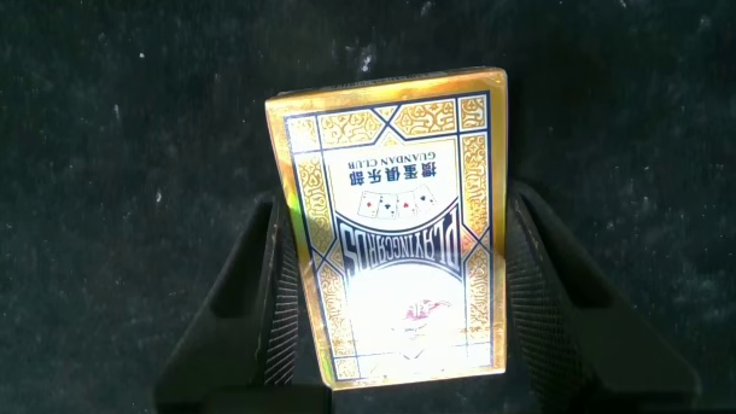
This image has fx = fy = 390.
Prompt: Range to pixel <730, 283>? Report lengths in centimeters. Digits only.
Response: 13.6

Prompt: I'm checking: pixel <262, 180> further than 20 centimeters from the camera?
Response: no

Prompt: Which is the far one, pixel <630, 308> or the flat beige box at <395, 232>?
Response: flat beige box at <395, 232>

Prompt: Estimate depth: pixel <132, 249>. Report lengths in centimeters. Digits only.
Response: 13.3

Prompt: Say the depth of pixel <46, 350>. Report lengths in centimeters. Digits only.
Response: 14.7

Prompt: Which is the closer of the two, pixel <132, 41> or pixel <31, 362>?
Response: pixel <132, 41>

Prompt: What is the Euclidean distance between the flat beige box at <395, 232> and pixel <132, 249>? Report lengths in centimeters. Digits only.
Response: 9.1

Prompt: Taking depth into account, what's the distance between pixel <630, 308> and pixel <730, 283>? Report lengths in centimeters. Digits only.
Response: 9.0

